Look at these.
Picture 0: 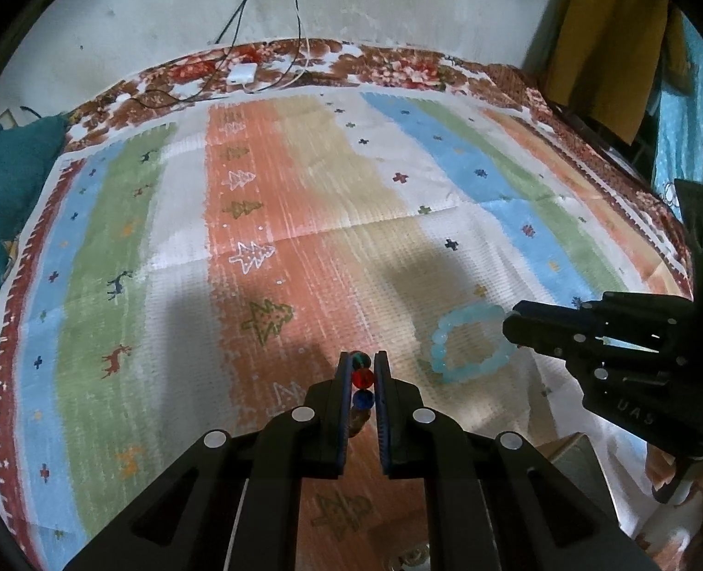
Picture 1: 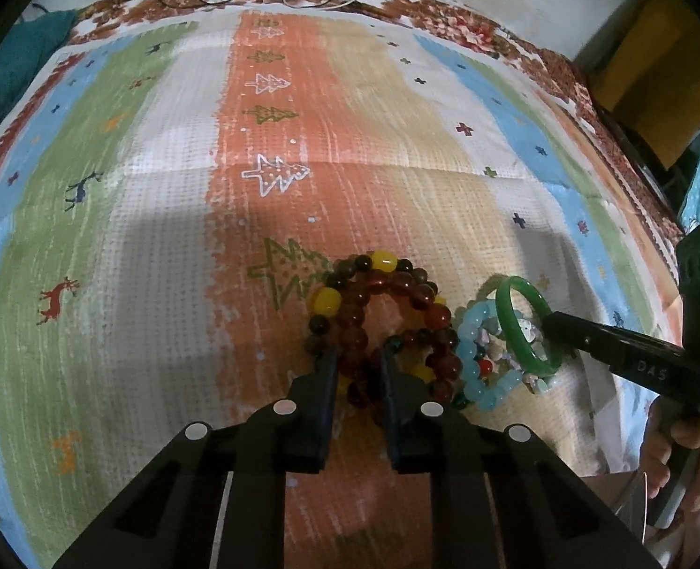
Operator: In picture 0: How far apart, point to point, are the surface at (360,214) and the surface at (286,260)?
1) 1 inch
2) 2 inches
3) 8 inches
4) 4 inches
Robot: 4) 4 inches
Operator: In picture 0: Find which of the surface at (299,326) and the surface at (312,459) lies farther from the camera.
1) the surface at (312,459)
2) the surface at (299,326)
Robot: 2) the surface at (299,326)
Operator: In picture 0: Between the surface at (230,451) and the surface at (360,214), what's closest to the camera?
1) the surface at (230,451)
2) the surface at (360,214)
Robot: 1) the surface at (230,451)
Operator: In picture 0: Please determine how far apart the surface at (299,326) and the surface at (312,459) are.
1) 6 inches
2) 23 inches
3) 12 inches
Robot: 1) 6 inches
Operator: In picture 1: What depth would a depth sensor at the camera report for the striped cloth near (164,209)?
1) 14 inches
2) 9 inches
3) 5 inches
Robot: 3) 5 inches
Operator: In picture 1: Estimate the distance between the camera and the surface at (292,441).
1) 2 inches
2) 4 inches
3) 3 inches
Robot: 3) 3 inches
